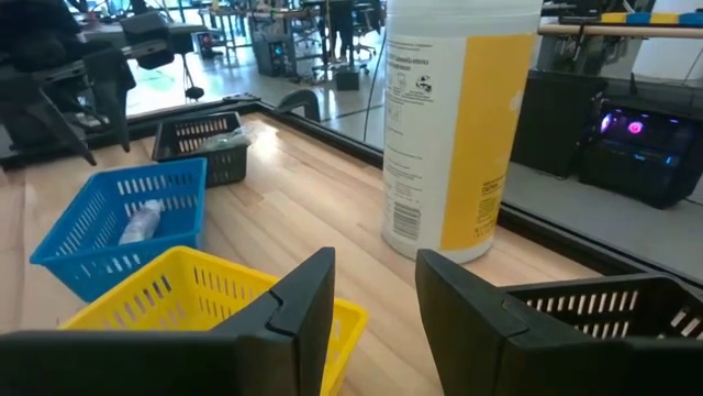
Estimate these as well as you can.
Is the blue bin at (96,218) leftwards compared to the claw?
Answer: yes
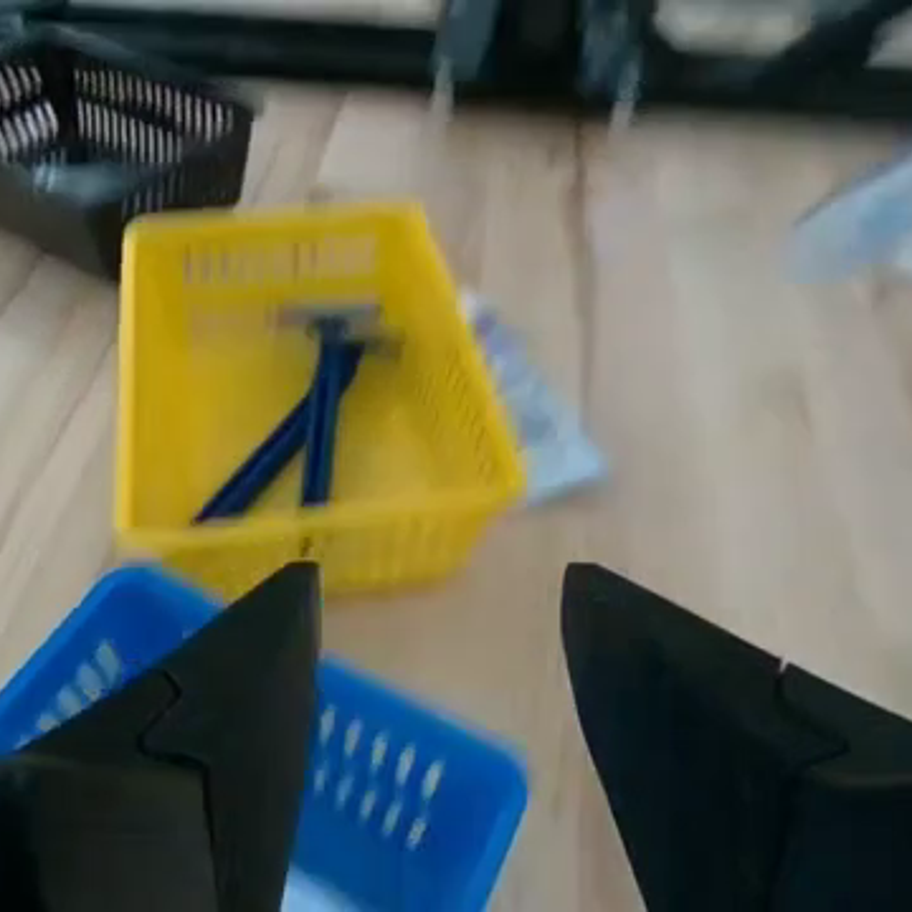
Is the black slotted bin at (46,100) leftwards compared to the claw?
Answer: yes
